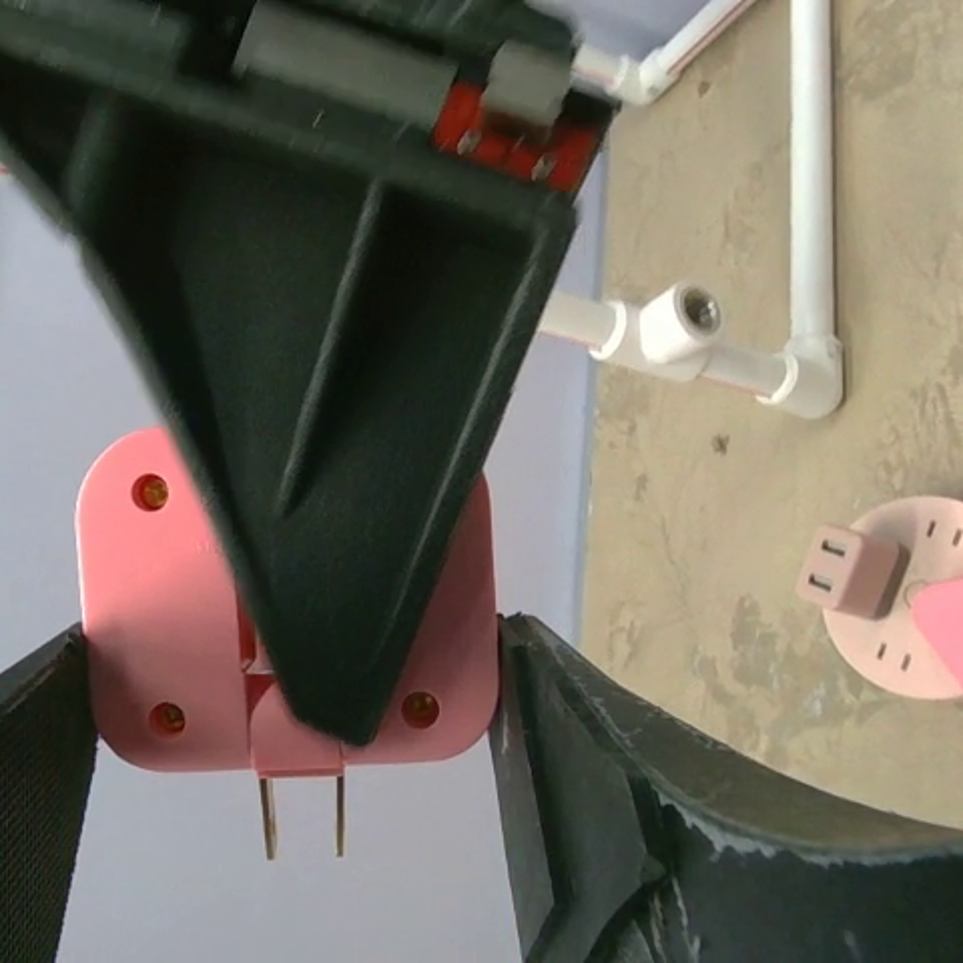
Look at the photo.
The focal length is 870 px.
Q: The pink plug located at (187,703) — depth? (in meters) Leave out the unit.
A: 0.136
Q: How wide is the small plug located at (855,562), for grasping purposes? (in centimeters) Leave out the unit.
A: 4.7
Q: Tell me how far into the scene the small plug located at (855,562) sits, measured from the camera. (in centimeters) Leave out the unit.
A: 40.9
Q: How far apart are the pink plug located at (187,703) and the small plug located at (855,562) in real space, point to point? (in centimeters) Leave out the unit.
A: 38.0
